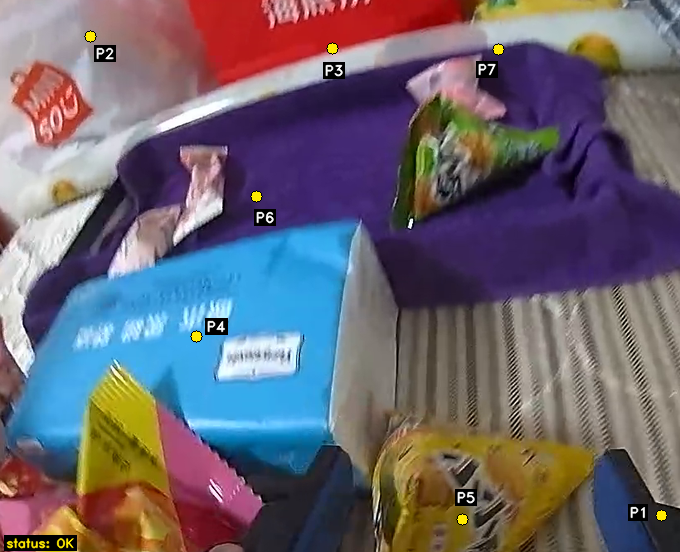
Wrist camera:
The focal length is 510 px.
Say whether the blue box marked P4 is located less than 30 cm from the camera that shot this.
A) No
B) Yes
B)
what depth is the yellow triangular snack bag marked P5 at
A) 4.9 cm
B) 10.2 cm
B)
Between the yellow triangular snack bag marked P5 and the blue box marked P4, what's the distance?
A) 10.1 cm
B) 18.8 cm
A)
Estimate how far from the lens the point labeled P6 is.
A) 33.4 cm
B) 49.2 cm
A)
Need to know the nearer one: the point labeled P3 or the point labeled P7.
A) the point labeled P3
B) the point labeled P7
B)
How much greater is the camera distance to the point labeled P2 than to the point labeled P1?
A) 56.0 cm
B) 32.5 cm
B)
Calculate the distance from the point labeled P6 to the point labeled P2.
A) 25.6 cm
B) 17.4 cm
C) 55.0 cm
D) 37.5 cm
A)
